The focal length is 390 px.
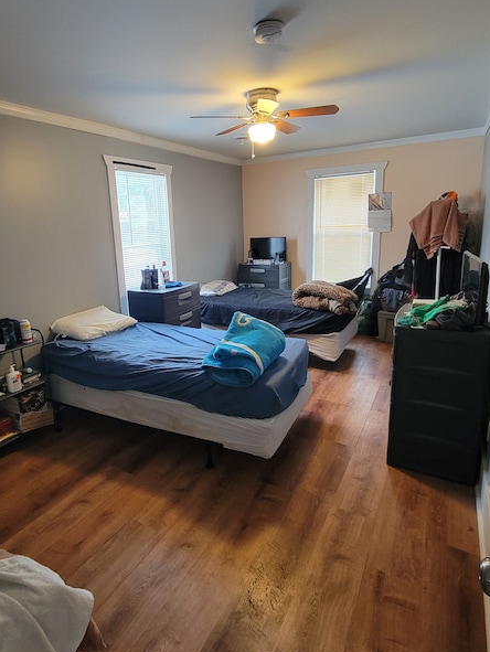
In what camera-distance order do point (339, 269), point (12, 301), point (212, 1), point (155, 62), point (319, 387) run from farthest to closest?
point (339, 269) → point (319, 387) → point (12, 301) → point (155, 62) → point (212, 1)

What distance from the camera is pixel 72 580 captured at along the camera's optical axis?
1.72 metres

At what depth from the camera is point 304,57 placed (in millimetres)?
2280

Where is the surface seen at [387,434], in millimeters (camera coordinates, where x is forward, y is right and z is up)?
(2852, 986, -754)

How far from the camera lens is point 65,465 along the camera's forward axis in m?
2.58

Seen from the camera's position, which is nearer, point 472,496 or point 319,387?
point 472,496

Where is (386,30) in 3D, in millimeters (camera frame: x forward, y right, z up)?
(2019, 715, 1518)

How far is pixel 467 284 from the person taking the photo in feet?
8.56

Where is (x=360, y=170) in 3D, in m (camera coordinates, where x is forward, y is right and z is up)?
(5.19, 1.48, 2.05)

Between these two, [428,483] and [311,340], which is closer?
[428,483]

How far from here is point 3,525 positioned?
2.04m

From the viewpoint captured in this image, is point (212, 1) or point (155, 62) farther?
point (155, 62)

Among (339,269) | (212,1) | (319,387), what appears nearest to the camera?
(212,1)

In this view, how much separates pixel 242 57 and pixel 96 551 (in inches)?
110

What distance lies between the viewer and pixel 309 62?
7.70 ft

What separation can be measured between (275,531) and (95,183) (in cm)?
318

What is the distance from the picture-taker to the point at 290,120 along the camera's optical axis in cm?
378

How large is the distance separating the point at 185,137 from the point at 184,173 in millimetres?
577

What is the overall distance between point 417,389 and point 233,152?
4.06m

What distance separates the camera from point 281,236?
5926 millimetres

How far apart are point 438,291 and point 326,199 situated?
2.05 m

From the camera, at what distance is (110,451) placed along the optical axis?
274 centimetres

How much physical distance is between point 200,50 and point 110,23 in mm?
523
